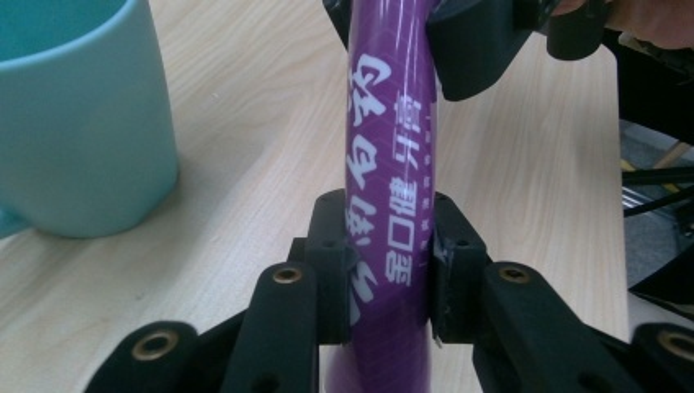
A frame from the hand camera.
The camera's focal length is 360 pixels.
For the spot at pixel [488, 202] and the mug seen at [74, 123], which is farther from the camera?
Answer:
the spot at pixel [488, 202]
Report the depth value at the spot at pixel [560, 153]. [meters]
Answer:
0.263 meters
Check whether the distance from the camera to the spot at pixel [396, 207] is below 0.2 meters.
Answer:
yes
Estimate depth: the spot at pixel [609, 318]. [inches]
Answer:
7.7 inches
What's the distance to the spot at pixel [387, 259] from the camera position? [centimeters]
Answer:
7.8 centimeters
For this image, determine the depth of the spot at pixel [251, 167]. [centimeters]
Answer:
20.1 centimeters
